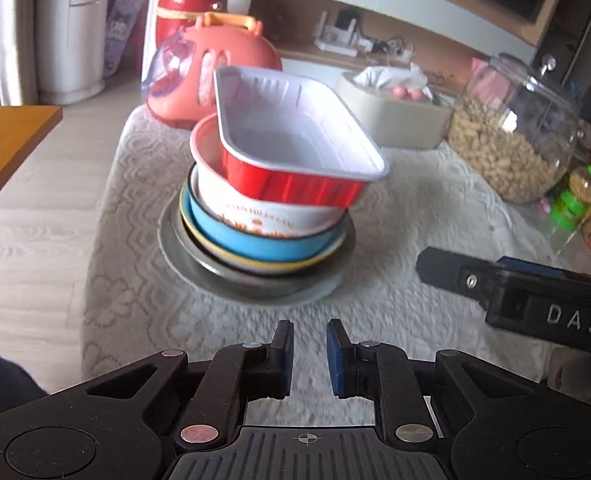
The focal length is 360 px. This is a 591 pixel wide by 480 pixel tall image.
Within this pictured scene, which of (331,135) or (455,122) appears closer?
(331,135)

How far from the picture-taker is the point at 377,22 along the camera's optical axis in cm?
180.7

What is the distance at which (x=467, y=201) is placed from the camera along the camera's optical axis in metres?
0.577

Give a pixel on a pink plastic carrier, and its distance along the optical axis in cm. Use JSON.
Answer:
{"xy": [241, 48], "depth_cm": 47.5}

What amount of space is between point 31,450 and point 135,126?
0.549 metres

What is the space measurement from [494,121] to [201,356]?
633 millimetres

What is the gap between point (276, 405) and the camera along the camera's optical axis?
0.875 feet

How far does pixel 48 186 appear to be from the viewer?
935 mm

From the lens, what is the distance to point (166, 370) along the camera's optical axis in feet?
0.271

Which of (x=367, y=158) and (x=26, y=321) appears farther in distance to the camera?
(x=26, y=321)

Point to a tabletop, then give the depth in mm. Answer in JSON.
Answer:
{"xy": [402, 220], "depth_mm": 490}

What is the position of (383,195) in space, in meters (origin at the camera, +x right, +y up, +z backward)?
(0.128, 0.065, -0.522)

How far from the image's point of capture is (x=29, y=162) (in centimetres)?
99.0

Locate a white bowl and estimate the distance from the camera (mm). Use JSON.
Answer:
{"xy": [266, 215], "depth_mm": 255}

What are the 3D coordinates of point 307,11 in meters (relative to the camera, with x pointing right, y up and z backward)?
(0.057, 1.227, -1.690)

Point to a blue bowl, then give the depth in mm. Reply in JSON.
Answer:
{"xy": [256, 242], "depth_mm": 269}

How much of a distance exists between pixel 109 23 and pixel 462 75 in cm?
212.9

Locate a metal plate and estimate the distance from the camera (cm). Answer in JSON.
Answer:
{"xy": [256, 294], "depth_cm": 28.0}

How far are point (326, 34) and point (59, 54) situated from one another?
1.388 meters

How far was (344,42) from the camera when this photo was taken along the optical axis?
1.846 m

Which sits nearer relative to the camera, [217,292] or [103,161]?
[217,292]

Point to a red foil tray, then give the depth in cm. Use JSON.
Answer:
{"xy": [295, 147], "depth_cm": 30.0}

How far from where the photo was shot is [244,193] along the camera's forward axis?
0.227 meters
